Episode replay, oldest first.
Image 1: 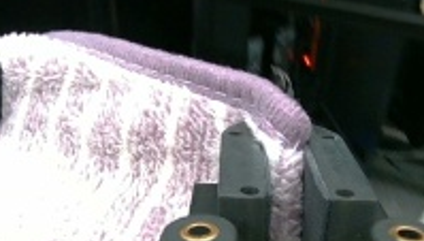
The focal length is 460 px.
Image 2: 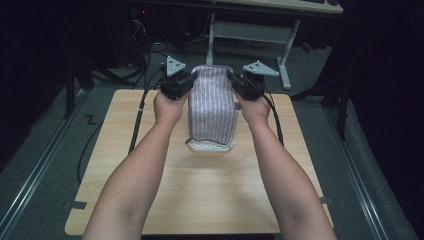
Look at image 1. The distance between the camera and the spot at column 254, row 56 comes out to 65.0 inches.
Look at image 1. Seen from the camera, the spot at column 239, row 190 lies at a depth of 3.1 inches.
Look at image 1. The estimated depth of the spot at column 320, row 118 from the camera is 80.5 inches.
